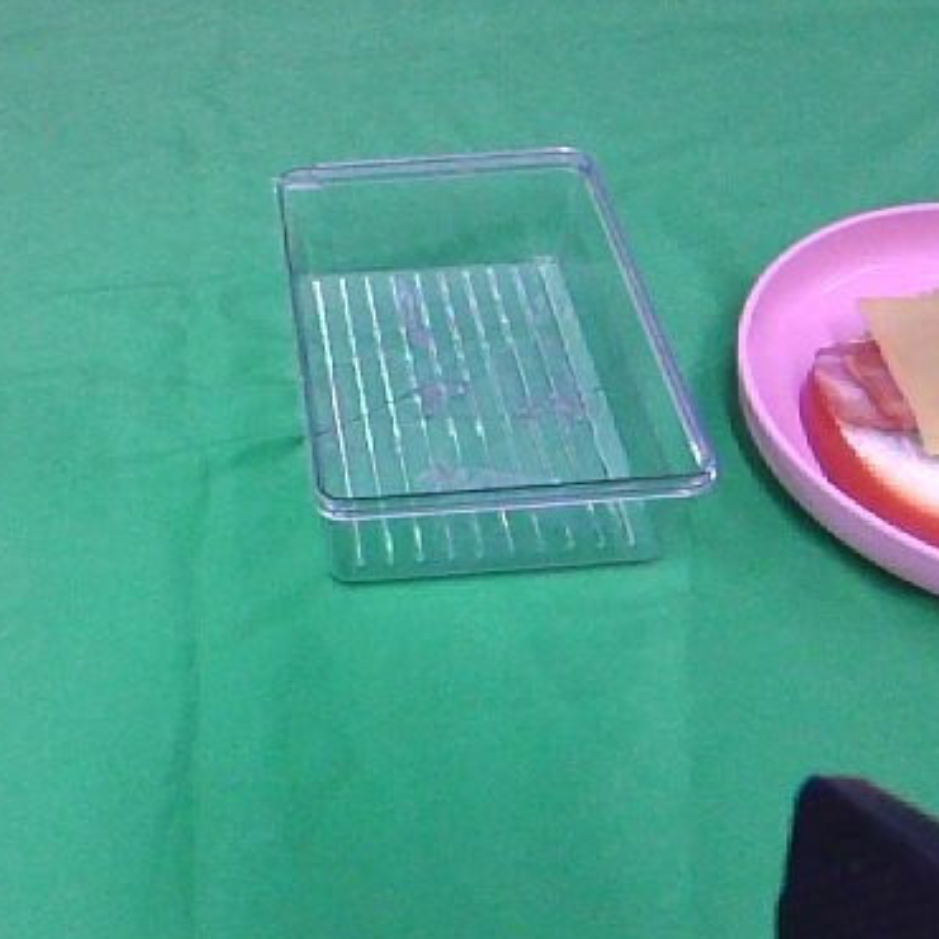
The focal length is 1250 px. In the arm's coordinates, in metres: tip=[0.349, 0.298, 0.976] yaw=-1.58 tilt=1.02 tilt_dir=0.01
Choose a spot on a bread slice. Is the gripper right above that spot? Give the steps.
Bread slice: at (881, 470)
Spot straight below the gripper: below the picture
Offset right in the picture: about 0.210 m
Offset up in the picture: about 0.243 m
Picture right, in the arm's axes = (cos(yaw), sin(yaw)) = (cos(-1.58), sin(-1.58)) = (-0.009, -1.000)
Picture up, in the arm's axes = (-sin(yaw), cos(yaw)) = (1.000, -0.009)
Move = offset right * picture right + offset up * picture up = 0.210 * (-0.009, -1.000) + 0.243 * (1.000, -0.009) = (0.241, -0.212) m
New position = tip + move = (0.349, 0.298) + (0.241, -0.212) = (0.590, 0.086) m
Length of the move = sqrt(0.241^2 + (-0.212)^2) = 0.321 m
Lined up (within 0.02 m)? 0.321 >= 0.02, so no
